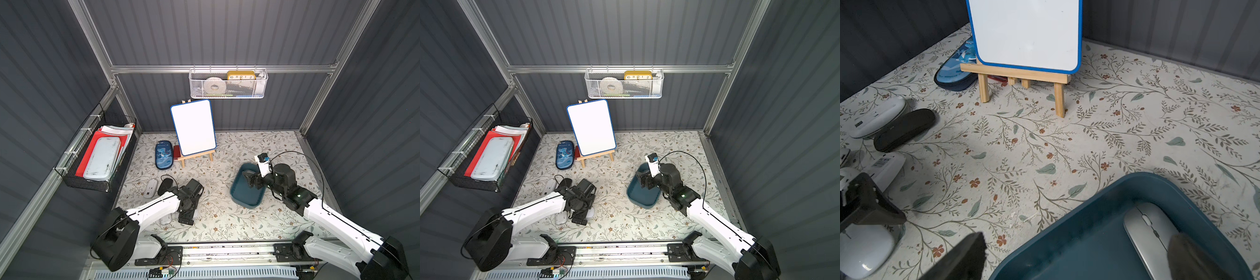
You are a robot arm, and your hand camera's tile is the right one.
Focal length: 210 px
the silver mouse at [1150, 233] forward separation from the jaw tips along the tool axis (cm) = 11.3
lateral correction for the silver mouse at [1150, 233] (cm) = 8.6 to the right
